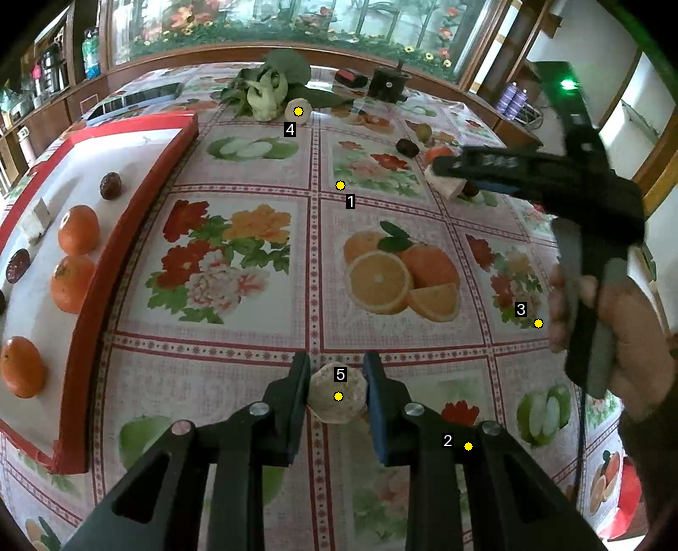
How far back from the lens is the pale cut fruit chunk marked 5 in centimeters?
The pale cut fruit chunk marked 5 sits 9.5 cm from the camera.
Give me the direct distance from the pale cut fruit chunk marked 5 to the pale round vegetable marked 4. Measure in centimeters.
A straight line from the pale cut fruit chunk marked 5 to the pale round vegetable marked 4 would be 27.0 cm long.
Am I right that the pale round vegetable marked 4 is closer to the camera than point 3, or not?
no
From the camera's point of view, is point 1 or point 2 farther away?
Comparing point 2 with point 1, the object at greater depth is point 1.
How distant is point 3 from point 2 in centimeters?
Point 2 and point 3 are 18.6 cm apart.
